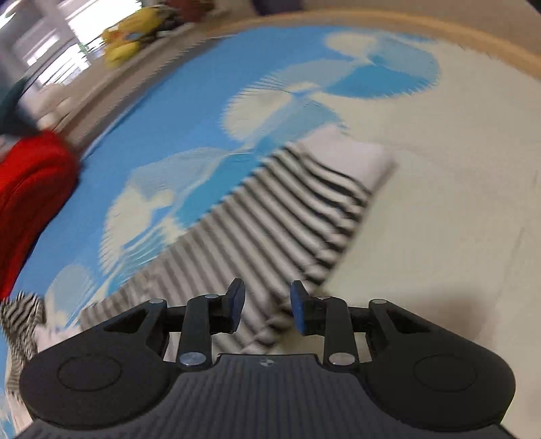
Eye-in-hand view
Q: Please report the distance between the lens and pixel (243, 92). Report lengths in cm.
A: 45.9
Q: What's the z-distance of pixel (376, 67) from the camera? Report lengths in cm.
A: 35.9
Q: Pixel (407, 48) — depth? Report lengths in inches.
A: 14.3
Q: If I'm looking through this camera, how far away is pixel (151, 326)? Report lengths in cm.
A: 6.9
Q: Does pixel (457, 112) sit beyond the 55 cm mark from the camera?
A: Nope
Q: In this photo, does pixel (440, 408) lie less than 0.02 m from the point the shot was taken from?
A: Nope
